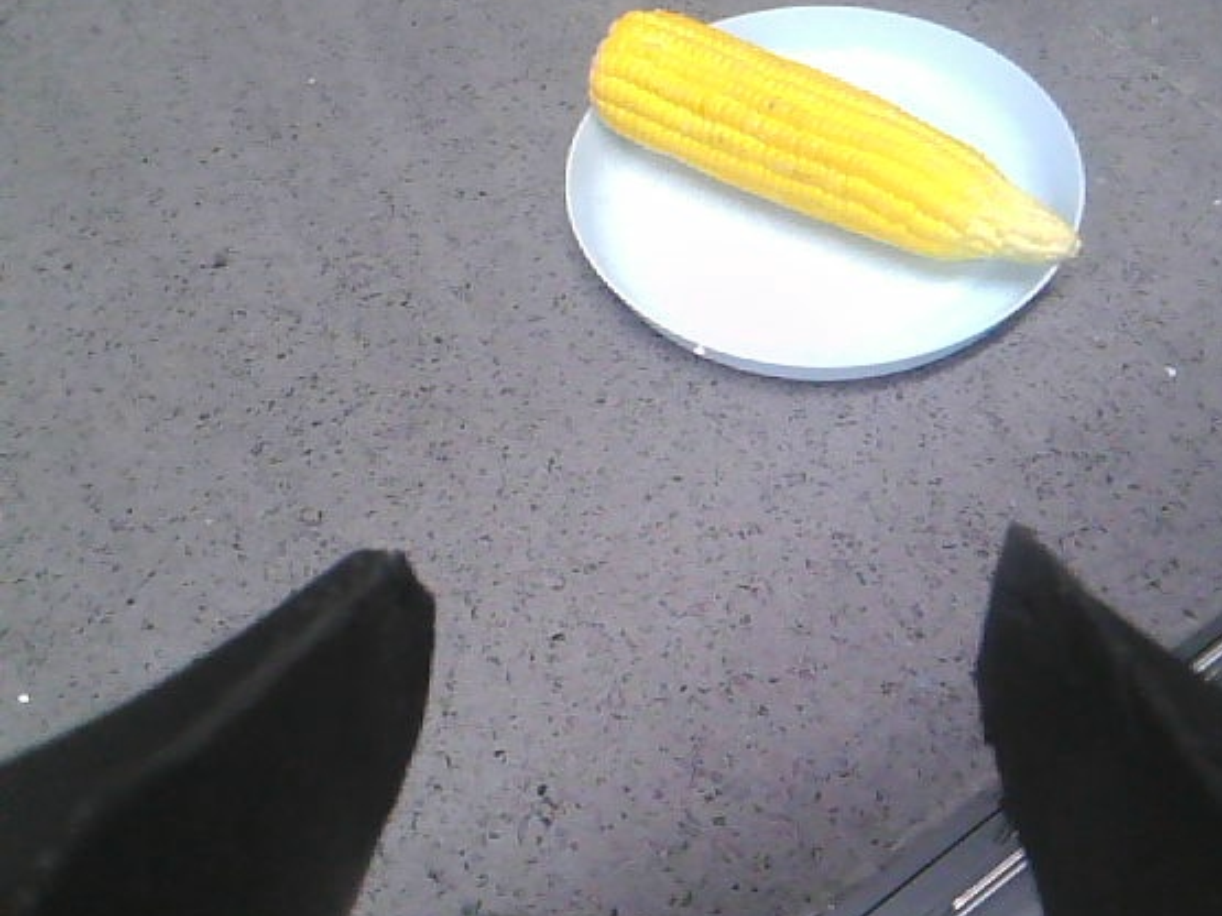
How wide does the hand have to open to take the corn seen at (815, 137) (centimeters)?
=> 4.5
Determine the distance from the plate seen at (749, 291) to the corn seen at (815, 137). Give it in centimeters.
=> 5.6
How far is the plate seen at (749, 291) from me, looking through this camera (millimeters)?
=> 372
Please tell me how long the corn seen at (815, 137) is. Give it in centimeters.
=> 17.9
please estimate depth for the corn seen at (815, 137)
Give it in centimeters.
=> 35.6
